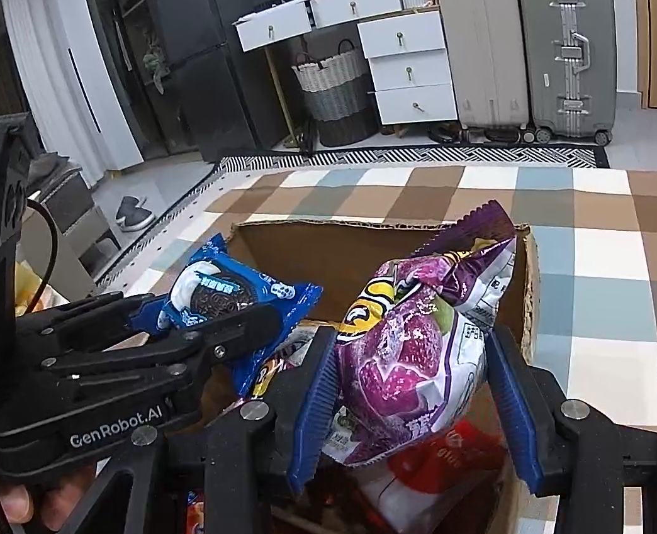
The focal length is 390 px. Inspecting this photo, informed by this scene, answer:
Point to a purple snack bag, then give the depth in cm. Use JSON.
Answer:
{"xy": [426, 331], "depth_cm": 10.0}

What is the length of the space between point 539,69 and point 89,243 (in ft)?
6.798

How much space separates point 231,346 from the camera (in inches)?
6.25

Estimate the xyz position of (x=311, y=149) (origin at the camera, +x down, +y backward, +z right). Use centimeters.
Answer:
(-57.7, -186.4, -9.9)

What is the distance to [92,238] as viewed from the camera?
1623 millimetres

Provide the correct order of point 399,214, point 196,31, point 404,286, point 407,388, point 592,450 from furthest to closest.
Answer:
1. point 196,31
2. point 399,214
3. point 404,286
4. point 407,388
5. point 592,450

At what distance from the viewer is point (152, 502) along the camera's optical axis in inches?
2.30

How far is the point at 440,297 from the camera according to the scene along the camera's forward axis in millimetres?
106

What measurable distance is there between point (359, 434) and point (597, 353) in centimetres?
19.1

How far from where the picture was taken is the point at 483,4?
106.7 centimetres

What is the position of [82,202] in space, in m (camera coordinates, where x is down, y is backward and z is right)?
(-0.278, -1.572, -1.207)

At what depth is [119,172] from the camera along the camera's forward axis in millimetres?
3081

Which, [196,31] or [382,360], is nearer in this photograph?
[382,360]

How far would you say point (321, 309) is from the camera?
293 millimetres

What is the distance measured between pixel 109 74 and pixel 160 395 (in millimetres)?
3081

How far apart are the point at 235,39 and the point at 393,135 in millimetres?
963

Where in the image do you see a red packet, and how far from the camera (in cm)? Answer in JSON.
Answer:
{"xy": [452, 450], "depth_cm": 14.5}

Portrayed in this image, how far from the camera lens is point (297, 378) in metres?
0.093

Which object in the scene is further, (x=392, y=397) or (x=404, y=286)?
(x=404, y=286)
